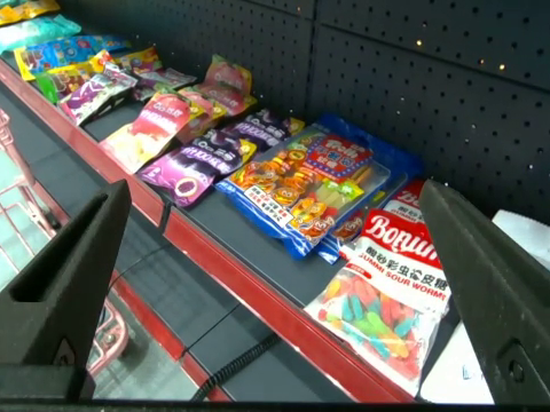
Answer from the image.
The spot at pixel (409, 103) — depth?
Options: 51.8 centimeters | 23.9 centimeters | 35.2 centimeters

51.8 centimeters

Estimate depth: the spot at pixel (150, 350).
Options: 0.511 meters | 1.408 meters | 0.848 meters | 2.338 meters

0.848 meters

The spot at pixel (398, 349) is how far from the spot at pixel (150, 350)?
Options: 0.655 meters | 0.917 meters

0.655 meters

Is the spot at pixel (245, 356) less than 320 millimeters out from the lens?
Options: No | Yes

No

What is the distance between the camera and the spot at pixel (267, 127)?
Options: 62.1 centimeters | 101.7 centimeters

62.1 centimeters

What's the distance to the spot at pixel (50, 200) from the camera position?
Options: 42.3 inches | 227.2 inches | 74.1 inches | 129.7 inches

42.3 inches

